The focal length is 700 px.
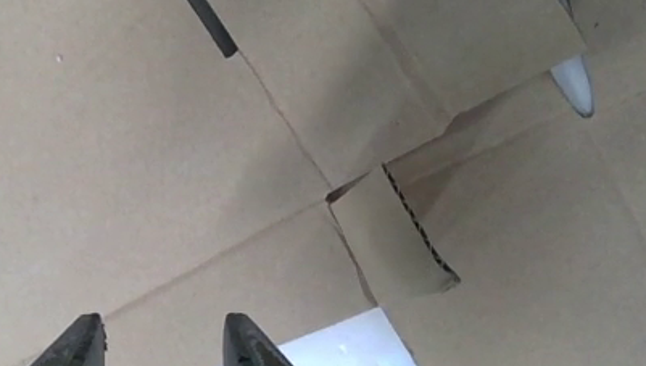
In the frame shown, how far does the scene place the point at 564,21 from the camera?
0.493 ft

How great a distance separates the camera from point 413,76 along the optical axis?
163mm

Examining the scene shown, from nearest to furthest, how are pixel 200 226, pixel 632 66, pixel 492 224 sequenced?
pixel 632 66 → pixel 492 224 → pixel 200 226

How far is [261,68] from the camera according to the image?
172mm

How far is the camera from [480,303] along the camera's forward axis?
0.179 meters

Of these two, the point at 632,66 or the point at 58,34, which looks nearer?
the point at 632,66

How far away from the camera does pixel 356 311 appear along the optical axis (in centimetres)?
19.1

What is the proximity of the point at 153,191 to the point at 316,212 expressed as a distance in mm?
48

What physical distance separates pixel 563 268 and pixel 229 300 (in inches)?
3.46

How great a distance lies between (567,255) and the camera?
0.169 metres

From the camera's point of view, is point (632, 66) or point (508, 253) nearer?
point (632, 66)

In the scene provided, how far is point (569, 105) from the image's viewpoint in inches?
6.17

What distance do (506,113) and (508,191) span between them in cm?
1.8

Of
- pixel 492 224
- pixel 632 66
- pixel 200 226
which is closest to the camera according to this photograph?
pixel 632 66

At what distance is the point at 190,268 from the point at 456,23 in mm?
98

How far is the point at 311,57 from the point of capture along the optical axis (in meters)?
0.167

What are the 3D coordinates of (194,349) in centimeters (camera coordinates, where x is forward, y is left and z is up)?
(21.3, 4.0, -5.2)

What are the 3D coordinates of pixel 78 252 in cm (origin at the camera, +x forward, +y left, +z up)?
(21.1, 7.8, -2.2)

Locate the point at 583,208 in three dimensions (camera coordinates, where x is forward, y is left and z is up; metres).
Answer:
(0.164, -0.055, -0.006)

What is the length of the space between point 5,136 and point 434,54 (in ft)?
0.419

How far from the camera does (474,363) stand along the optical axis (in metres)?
0.186

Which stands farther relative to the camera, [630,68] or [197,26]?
[197,26]

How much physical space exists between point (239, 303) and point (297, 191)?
0.137 ft
